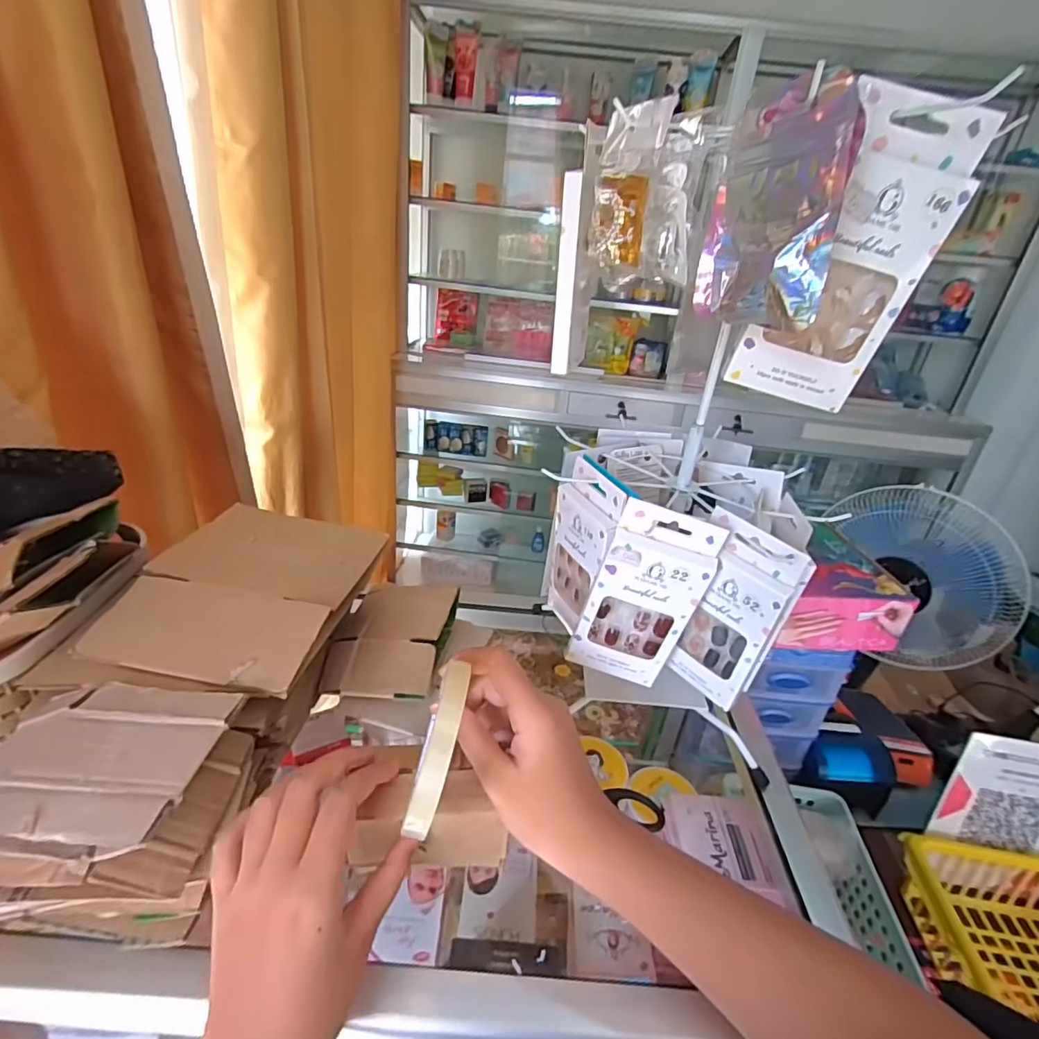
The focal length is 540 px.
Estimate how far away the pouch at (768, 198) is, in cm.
24.6
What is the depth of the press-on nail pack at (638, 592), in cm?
38.2
